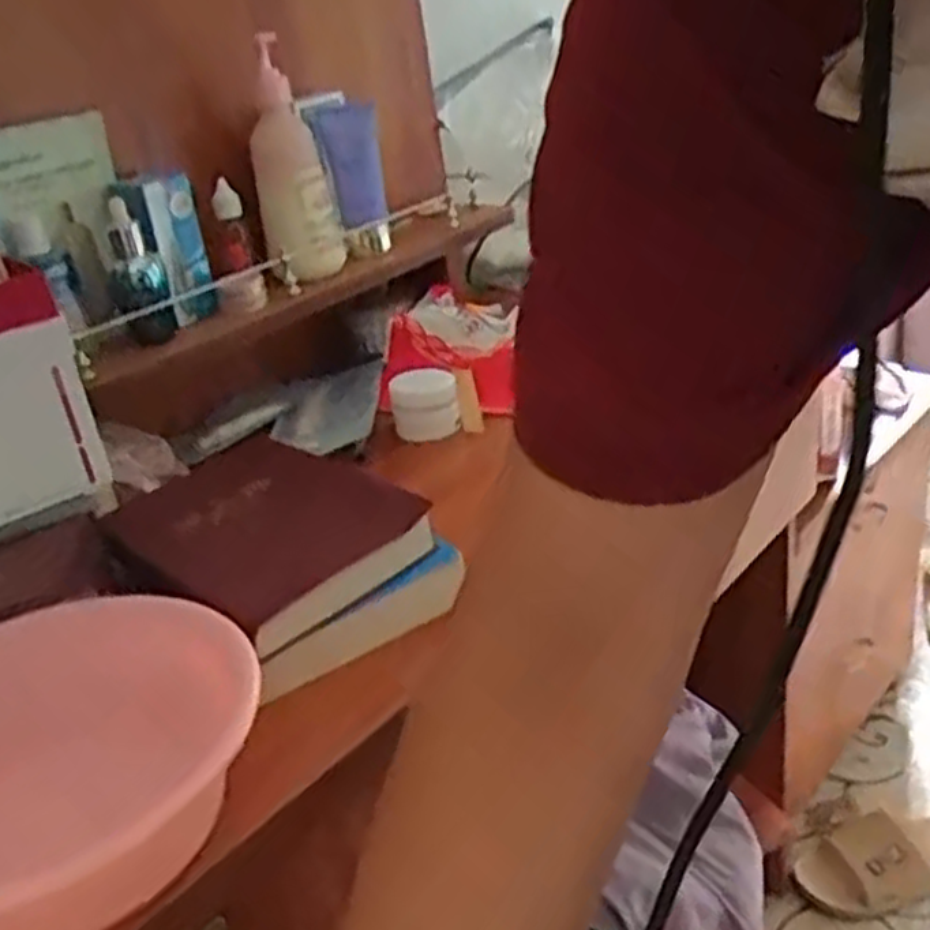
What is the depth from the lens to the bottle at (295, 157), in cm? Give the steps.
Edges: (263, 31), (312, 282)
Physical size across the view ≈ 22.4 cm
Size in the image = √((312 − 263)² + (282 − 31)²) = 256 px
Focal length ≈ 980 px
Distance from the camera = focal length × physical size / size in the image = 980 × 22.4 / 256 = 85.8 cm
